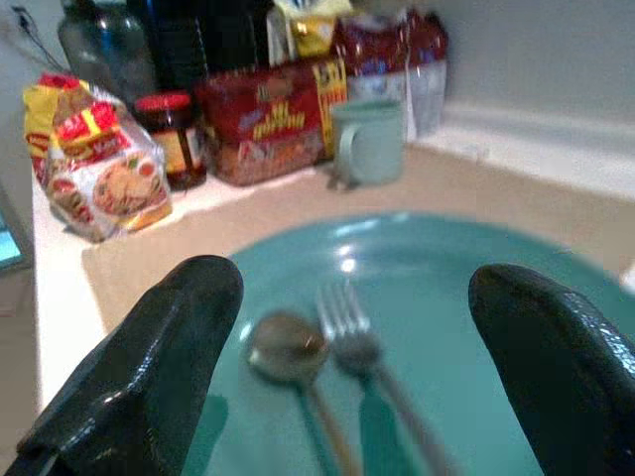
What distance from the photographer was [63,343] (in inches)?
9.93

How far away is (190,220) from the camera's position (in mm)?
395

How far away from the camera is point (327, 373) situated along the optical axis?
0.199m

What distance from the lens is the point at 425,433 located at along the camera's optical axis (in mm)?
167

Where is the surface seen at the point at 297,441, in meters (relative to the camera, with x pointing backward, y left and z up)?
(-0.167, 0.010, -0.085)

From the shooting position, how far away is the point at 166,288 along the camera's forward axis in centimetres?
7.8

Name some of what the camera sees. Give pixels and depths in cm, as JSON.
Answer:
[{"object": "fork", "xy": [346, 333], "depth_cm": 22.1}, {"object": "spoon", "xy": [288, 347], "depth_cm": 20.9}]

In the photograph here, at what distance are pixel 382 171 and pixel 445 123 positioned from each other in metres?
0.220

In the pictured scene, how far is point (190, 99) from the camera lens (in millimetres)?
452

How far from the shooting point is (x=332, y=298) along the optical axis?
246mm

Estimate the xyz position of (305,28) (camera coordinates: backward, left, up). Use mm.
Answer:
(-537, 23, 282)

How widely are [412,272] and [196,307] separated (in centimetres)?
19.8

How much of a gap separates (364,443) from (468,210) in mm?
256

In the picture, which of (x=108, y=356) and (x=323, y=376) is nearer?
(x=108, y=356)

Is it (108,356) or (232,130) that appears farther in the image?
(232,130)

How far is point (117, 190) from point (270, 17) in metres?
0.363

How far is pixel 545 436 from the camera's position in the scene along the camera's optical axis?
7.5cm

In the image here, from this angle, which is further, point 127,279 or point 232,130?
point 232,130
